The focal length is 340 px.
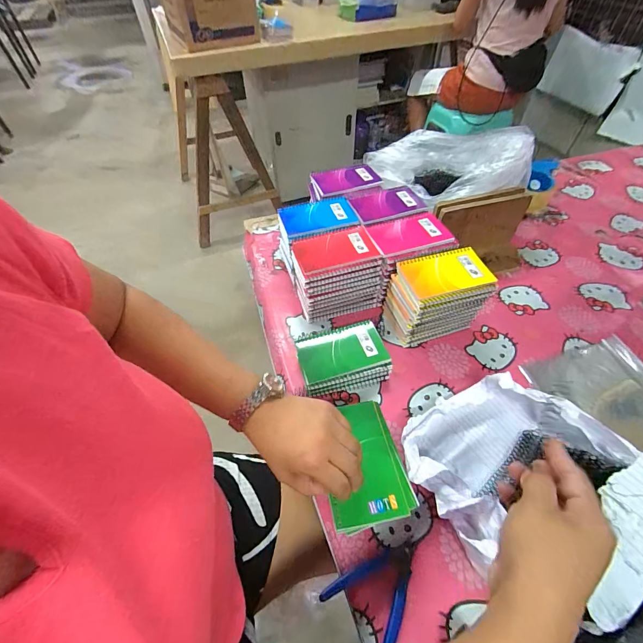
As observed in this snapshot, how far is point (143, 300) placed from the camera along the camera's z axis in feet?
1.248

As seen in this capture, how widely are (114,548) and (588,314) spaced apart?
738 millimetres

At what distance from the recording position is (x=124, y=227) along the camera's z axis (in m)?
1.878

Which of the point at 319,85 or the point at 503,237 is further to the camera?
the point at 319,85

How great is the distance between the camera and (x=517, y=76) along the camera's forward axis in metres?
1.275

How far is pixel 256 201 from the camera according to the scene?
176.3 centimetres

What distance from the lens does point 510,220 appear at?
26.13 inches

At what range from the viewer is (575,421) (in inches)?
16.75

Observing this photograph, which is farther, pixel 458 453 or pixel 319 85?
pixel 319 85

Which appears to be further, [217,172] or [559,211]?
[217,172]

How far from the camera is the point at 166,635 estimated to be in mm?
169

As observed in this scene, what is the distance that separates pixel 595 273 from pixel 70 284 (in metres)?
0.842

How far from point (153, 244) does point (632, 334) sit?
199.6 centimetres

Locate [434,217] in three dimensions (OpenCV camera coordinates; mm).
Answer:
(200, -184, 601)

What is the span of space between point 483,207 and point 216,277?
1.457 m

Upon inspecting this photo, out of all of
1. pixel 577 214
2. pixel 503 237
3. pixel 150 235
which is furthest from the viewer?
pixel 150 235

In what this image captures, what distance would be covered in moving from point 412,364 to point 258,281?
33.8cm

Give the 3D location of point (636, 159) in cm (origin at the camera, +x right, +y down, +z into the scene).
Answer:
(84.3, -43.4, 90.5)

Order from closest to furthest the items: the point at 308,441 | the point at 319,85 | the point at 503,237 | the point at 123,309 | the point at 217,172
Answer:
the point at 308,441 → the point at 123,309 → the point at 503,237 → the point at 319,85 → the point at 217,172

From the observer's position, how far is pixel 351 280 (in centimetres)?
56.5

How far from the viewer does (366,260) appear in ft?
1.806

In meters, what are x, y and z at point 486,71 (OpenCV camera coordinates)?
(0.637, -0.967, 1.308)

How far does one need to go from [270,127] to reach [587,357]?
1728mm
